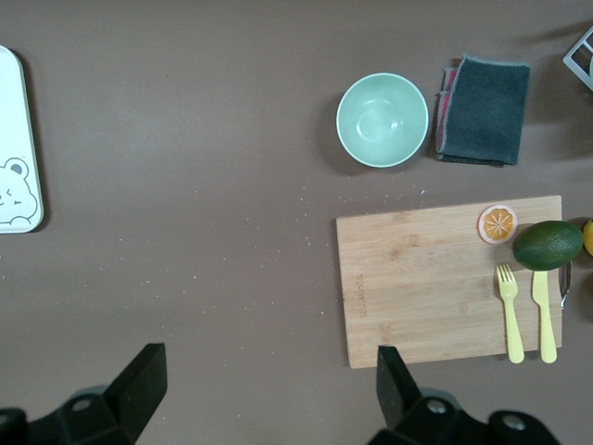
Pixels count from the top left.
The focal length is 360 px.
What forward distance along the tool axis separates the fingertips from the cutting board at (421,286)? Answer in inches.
roughly 14.3 inches

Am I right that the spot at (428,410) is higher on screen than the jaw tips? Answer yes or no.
no

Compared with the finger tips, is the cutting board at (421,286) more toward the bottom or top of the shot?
top

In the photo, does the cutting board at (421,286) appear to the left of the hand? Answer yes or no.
no

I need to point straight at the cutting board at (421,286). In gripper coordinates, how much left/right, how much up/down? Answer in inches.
7.8 inches right / 3.0 inches down

